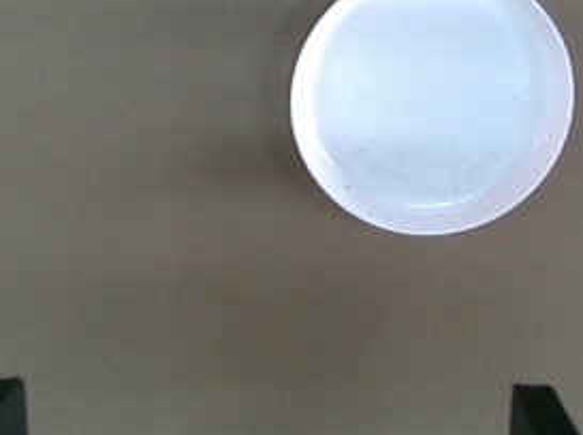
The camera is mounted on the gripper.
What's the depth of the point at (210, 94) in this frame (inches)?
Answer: 21.5
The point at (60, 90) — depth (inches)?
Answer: 21.6
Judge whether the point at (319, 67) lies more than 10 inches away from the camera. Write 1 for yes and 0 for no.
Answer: 1
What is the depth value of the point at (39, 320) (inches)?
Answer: 24.0
